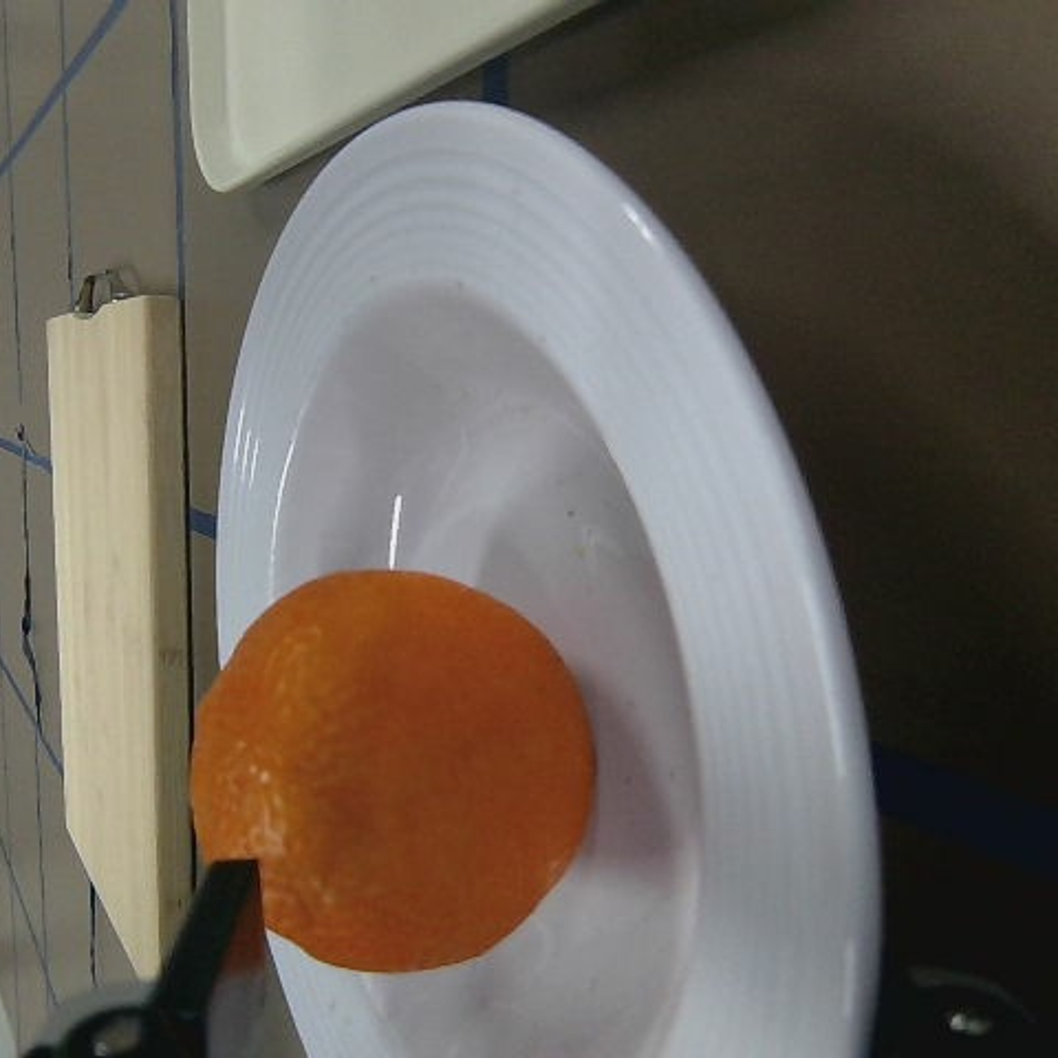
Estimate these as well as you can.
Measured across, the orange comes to 0.067 metres.
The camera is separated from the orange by 0.157 metres.
